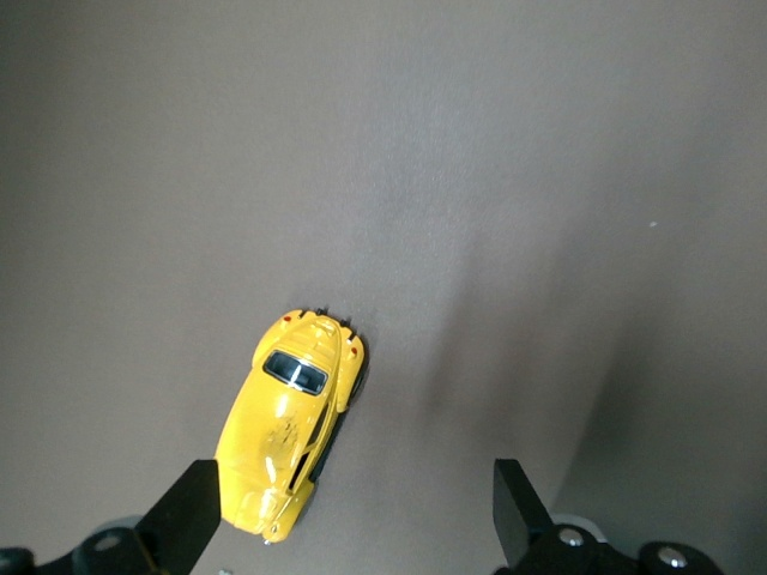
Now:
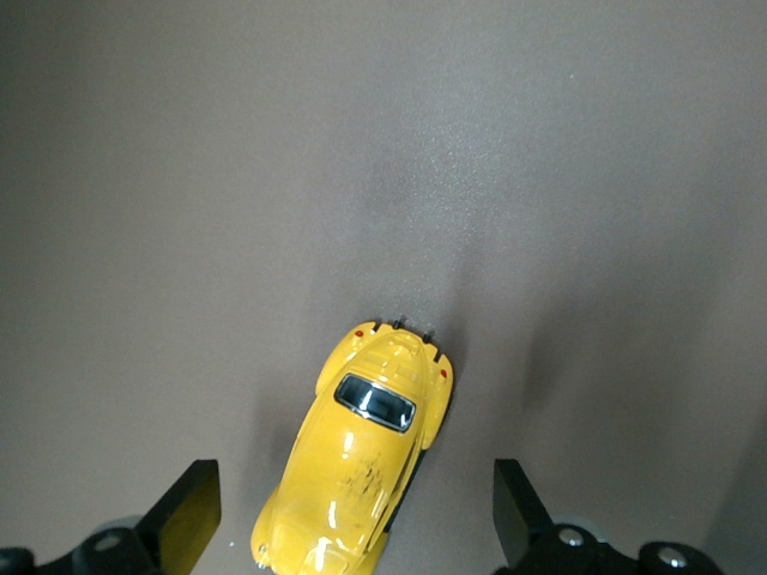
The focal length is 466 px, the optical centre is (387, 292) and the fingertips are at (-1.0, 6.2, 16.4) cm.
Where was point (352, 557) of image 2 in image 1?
[280, 498]
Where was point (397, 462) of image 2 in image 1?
[310, 419]
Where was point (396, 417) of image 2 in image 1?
[313, 385]
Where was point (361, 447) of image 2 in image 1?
[282, 407]
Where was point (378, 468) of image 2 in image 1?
[295, 423]
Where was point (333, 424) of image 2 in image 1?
[261, 390]
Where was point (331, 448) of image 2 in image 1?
[258, 408]
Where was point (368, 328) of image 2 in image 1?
[295, 315]
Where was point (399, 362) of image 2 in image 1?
[317, 341]
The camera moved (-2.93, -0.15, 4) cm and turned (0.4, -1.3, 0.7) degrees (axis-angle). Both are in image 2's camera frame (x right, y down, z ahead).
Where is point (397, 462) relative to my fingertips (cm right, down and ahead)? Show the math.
Same point in image 1: (310, 419)
Lens distortion: small
Corrected for the turn = (310, 419) rotated by (-0.4, 1.3, -0.7) degrees = (322, 423)
Parallax in x = 322 - 397 = -75 px
Pixels from centre = 322 - 387 = -65 px
Depth = (focal length × move right - pixels from centre × move ahead) / parallax = (466 × (-2.93) - (-65) × 4) / (-75) = (-1365.38 - (-260)) / (-75) = -1105.38 / (-75) = 14.7 cm
Right of the camera = (x - centre x) × depth / focal length = (397 - 387) × 14.7 / 466 = 0.3 cm
Down from the camera = (y - centre y) × depth / focal length = (462 - 292) × 14.7 / 466 = 5.4 cm
From the fingertips = (right, down, depth) - fingertips = (0.3, 5.4, 14.7) - (-1.0, 6.2, 16.4) = (1.3, -0.8, -1.7) cm
Between the fingers? yes
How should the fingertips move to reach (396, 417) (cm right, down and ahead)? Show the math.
Same point in image 1: (313, 385)
Lens distortion: small
Corrected for the turn = (313, 385) rotated by (-0.4, 1.3, -0.7) degrees = (325, 389)
Parallax in x = 325 - 396 = -71 px
Pixels from centre = 325 - 387 = -62 px
Depth = (focal length × move right - pixels from centre × move ahead) / parallax = (466 × (-2.93) - (-62) × 4) / (-71) = (-1365.38 - (-248)) / (-71) = -1117.38 / (-71) = 15.7 cm
Right of the camera = (x - centre x) × depth / focal length = (396 - 387) × 15.7 / 466 = 0.3 cm
Down from the camera = (y - centre y) × depth / focal length = (417 - 292) × 15.7 / 466 = 4.2 cm
From the fingertips = (right, down, depth) - fingertips = (0.3, 4.2, 15.7) - (-1.0, 6.2, 16.4) = (1.3, -2.0, -0.7) cm
Between the fingers? no
